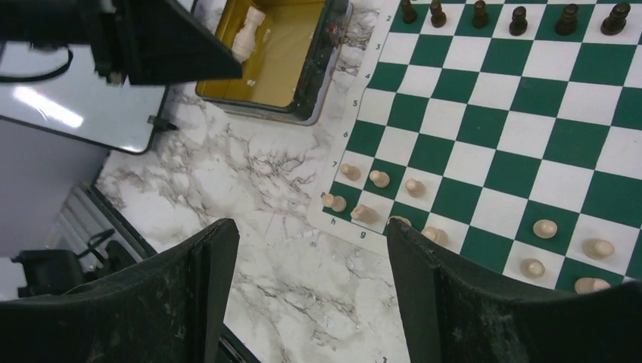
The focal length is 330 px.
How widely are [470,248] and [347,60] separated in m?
0.255

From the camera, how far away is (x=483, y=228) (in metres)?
0.292

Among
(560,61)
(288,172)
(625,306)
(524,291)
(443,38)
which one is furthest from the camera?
(288,172)

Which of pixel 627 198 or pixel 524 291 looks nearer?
pixel 524 291

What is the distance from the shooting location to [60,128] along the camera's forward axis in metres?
0.467

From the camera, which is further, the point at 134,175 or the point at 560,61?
the point at 134,175

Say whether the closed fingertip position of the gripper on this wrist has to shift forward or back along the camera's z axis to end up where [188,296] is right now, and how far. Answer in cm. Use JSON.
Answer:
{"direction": "back", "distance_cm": 5.3}

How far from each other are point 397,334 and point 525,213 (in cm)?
15.9

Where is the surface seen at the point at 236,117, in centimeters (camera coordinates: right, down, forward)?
(-12.3, -9.4, 46.7)

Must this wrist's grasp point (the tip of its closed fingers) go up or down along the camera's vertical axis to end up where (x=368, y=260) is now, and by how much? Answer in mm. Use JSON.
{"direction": "down", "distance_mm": 60}

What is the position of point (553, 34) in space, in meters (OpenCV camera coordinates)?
(0.211, -0.136, 0.297)

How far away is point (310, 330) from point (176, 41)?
30.0 cm

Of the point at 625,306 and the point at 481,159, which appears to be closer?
the point at 625,306

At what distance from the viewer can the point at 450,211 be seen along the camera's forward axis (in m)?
0.308

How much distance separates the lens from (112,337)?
2.46 inches

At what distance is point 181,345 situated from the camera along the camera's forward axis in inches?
3.61

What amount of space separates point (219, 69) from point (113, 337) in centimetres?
24.4

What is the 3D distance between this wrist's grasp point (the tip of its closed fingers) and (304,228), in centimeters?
23.3

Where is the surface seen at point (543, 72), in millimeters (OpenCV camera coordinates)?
(199, -100, 294)

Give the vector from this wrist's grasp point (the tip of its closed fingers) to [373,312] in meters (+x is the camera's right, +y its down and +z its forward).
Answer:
(0.055, 0.108, 0.174)

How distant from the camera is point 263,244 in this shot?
40.1 centimetres

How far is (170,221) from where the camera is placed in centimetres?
48.8

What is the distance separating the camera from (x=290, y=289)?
0.371 meters

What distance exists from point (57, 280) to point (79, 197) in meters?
0.302

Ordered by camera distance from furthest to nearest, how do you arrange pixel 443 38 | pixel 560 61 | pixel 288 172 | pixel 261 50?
pixel 261 50
pixel 288 172
pixel 443 38
pixel 560 61

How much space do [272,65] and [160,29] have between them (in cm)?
22.7

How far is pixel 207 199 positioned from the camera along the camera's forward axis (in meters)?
0.462
